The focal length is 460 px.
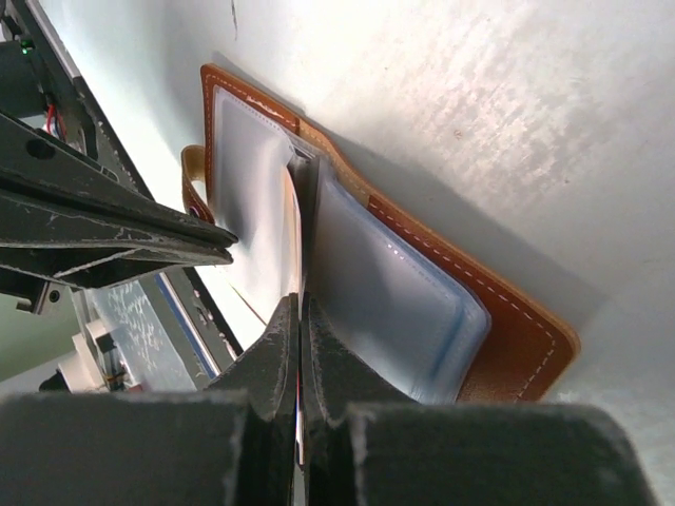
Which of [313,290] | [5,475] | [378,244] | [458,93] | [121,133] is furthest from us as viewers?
[121,133]

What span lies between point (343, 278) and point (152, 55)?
0.513ft

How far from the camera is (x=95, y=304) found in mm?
733

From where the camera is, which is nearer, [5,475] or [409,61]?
[5,475]

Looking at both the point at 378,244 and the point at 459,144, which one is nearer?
the point at 459,144

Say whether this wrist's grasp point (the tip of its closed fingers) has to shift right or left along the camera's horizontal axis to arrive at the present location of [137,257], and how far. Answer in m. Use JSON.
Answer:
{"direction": "left", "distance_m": 0.075}

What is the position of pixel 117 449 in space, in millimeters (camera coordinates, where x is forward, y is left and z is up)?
(29, 15, -13)

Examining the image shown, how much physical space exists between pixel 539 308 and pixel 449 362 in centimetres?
2.9

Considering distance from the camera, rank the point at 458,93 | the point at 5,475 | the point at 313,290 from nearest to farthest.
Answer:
the point at 5,475 < the point at 458,93 < the point at 313,290

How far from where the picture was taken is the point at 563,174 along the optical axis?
9.1cm

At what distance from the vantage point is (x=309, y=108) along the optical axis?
0.141 metres

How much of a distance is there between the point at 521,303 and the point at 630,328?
2.0cm

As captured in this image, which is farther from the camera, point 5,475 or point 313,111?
point 313,111

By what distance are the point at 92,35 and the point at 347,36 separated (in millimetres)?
236

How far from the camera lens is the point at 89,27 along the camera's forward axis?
0.899 feet

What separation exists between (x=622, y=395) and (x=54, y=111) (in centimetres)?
44.7

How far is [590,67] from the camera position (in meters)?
0.081

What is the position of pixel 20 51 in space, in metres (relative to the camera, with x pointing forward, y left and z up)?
(0.354, 0.262, 0.167)

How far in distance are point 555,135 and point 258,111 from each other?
0.327ft

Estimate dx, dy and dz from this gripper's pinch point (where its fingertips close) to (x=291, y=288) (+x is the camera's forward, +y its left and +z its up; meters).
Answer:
(0.016, 0.005, 0.004)

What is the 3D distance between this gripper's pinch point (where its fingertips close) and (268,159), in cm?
5.3

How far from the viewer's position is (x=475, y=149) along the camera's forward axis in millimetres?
103

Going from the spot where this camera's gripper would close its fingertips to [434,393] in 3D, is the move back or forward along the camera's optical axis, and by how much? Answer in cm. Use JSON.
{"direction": "back", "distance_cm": 2.0}

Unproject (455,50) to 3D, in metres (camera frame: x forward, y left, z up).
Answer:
(0.098, -0.025, 0.043)

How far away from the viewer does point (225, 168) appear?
0.611 ft

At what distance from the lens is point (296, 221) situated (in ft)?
0.474

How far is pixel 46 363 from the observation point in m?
1.821
